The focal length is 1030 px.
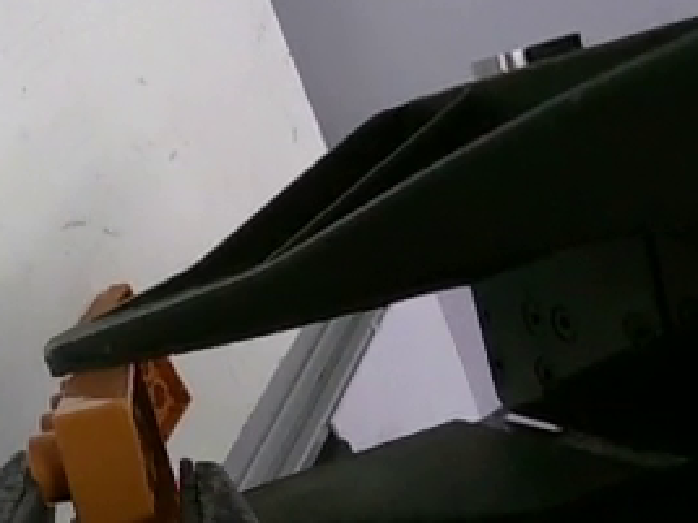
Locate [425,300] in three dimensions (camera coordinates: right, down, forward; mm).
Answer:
(51, 28, 727)

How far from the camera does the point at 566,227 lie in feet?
0.410

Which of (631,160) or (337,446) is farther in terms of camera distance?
(337,446)

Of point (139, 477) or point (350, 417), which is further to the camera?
point (350, 417)

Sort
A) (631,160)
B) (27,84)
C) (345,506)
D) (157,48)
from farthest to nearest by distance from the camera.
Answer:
1. (157,48)
2. (27,84)
3. (345,506)
4. (631,160)

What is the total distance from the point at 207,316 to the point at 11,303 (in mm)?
242

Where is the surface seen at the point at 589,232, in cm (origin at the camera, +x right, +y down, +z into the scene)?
(2.7, -0.3, 12.4)

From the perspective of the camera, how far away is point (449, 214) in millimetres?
132

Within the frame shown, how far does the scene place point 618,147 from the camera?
0.120 meters

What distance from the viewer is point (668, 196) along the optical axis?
118mm

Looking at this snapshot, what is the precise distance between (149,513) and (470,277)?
0.170 feet

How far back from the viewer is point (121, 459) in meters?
0.132

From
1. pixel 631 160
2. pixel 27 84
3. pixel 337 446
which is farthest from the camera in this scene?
pixel 337 446

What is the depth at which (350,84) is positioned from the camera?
66.0 cm

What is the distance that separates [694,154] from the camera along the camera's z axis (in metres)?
0.115

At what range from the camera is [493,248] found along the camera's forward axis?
5.11 inches

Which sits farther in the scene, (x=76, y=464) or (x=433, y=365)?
(x=433, y=365)

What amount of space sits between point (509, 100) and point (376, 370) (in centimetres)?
49.1

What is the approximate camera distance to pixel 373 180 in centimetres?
16.1

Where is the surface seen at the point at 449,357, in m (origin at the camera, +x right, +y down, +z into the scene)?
(0.070, 0.070, 0.756)

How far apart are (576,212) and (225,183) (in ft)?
1.313

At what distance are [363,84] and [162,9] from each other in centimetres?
19.8

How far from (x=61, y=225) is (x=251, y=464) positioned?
0.556 feet
